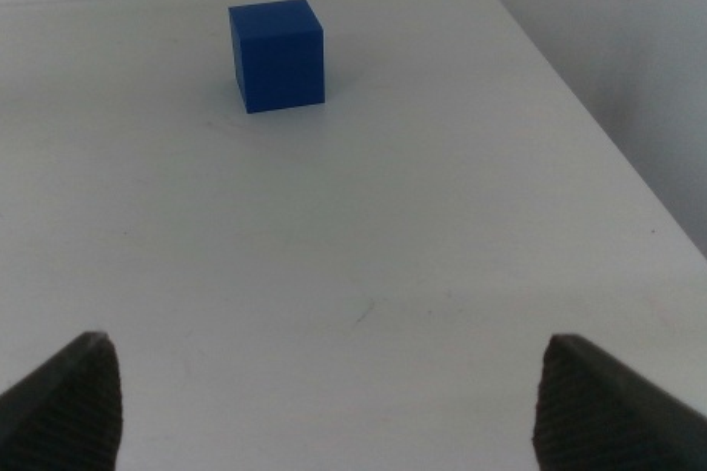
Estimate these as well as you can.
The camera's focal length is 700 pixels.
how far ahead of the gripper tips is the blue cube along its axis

32.7 cm

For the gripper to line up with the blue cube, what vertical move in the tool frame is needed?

0.6 cm up

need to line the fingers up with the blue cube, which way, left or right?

left

